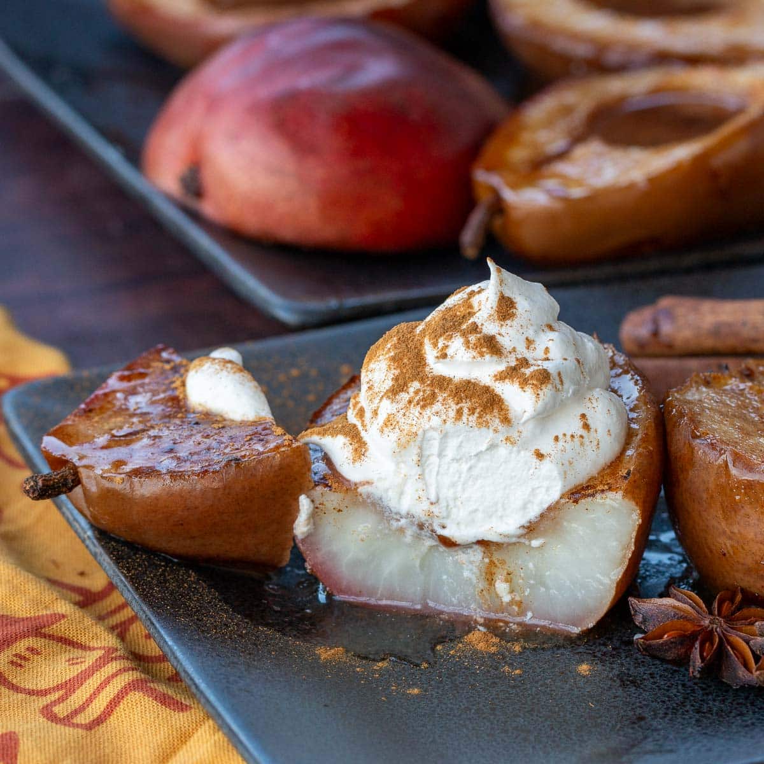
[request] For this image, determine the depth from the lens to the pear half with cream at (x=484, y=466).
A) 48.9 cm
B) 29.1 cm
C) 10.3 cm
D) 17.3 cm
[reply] B)
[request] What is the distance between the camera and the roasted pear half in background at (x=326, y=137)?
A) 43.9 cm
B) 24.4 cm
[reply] A)
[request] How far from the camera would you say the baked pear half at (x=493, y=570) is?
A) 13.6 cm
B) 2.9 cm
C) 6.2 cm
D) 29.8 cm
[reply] D)
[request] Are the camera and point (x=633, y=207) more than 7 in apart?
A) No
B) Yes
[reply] B)
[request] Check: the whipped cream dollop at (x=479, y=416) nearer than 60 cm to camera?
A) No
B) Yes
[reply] B)
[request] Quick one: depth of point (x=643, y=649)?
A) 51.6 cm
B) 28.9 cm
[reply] B)
